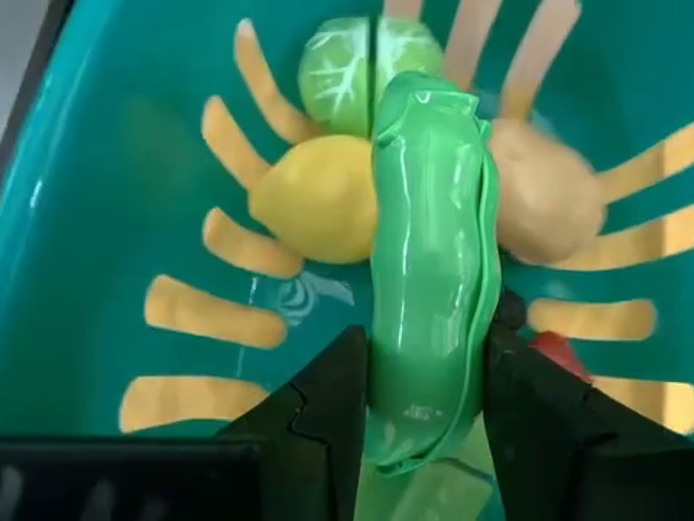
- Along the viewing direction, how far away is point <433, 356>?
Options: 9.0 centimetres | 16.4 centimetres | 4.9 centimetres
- 9.0 centimetres
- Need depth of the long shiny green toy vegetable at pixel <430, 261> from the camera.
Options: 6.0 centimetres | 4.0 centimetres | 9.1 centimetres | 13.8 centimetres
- 9.1 centimetres
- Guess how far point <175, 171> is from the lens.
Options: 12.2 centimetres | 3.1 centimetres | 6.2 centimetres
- 12.2 centimetres
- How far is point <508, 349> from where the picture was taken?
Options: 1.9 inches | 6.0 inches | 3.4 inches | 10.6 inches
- 3.4 inches
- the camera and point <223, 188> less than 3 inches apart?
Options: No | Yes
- No
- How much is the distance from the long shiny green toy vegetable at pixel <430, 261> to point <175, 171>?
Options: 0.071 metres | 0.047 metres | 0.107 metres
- 0.071 metres
